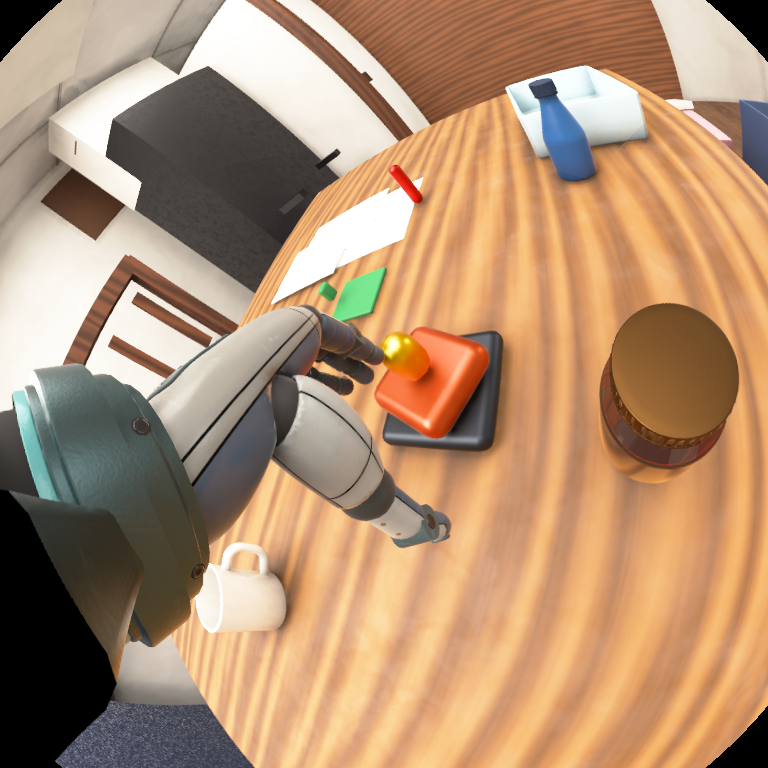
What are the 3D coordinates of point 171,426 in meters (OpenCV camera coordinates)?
(-0.044, 0.009, 0.052)

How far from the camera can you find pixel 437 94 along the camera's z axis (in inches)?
63.12

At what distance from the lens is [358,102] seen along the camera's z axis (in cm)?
132.5

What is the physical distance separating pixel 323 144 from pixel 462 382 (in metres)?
2.308

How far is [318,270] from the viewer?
59.6 cm

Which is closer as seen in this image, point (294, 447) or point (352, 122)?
point (294, 447)

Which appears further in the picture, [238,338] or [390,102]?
[390,102]

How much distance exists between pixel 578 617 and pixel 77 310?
2637 mm

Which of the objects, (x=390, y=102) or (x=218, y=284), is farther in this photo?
(x=218, y=284)

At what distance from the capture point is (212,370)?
67 mm

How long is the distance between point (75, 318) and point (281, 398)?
2478 mm

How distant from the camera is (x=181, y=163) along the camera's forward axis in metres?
1.011

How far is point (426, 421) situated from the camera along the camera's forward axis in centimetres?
22.0

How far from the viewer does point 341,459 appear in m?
0.086

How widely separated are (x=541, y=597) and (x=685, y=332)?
183 mm

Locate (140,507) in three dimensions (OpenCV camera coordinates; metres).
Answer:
(-0.037, 0.019, 0.033)

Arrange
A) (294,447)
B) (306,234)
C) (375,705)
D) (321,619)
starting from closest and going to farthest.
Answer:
1. (294,447)
2. (375,705)
3. (321,619)
4. (306,234)

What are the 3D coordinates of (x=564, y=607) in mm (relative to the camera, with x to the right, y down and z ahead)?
(120, 149, 136)

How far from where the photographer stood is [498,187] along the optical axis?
36.7 cm

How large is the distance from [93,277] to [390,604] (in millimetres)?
2583

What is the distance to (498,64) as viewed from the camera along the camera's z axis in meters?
1.207

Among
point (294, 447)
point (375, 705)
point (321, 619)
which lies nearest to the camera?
point (294, 447)

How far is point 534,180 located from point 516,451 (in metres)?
0.378
